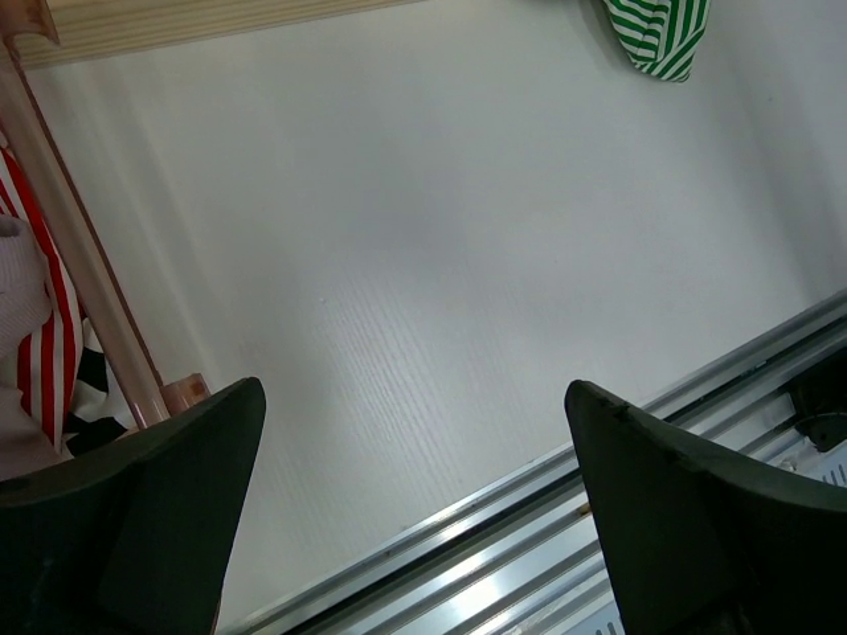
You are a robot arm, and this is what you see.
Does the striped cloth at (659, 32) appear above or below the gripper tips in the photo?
above
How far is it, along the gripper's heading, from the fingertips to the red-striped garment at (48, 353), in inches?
2.6
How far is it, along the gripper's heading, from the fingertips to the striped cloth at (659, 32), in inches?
12.8
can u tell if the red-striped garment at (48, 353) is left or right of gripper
left
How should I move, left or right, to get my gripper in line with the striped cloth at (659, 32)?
right
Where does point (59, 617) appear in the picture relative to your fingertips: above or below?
below
